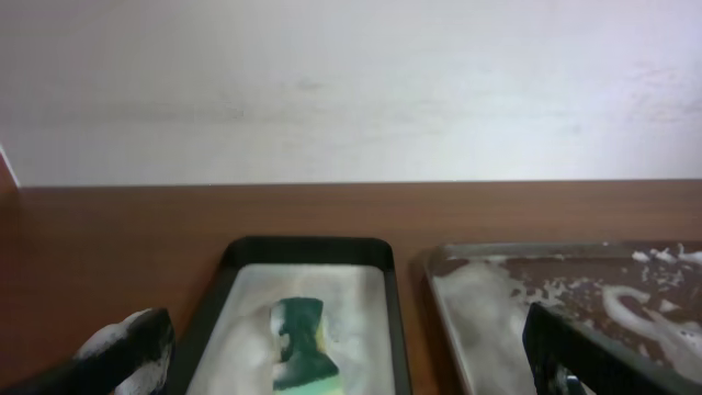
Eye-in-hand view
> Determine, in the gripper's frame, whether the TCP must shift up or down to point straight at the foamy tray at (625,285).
Down.
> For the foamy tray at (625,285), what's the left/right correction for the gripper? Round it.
Right 32 cm.
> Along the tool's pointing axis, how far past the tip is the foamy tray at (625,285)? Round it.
25 cm.
